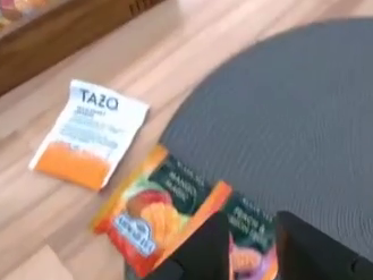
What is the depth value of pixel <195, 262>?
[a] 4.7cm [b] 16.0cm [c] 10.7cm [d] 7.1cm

[d]

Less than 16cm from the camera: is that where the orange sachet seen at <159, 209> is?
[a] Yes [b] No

[b]

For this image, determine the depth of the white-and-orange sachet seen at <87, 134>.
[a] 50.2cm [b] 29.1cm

[b]

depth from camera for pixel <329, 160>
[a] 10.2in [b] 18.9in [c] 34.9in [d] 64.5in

[a]

